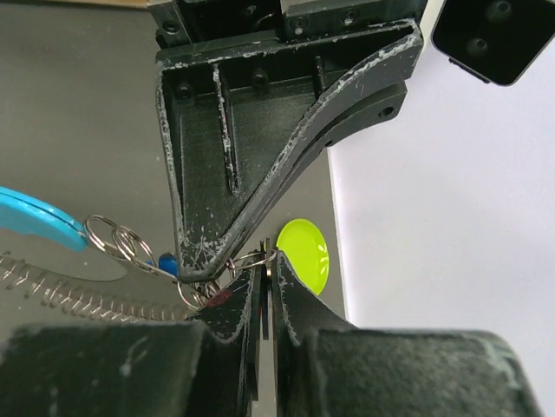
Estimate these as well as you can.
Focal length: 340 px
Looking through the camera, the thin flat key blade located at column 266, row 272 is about 119mm away.
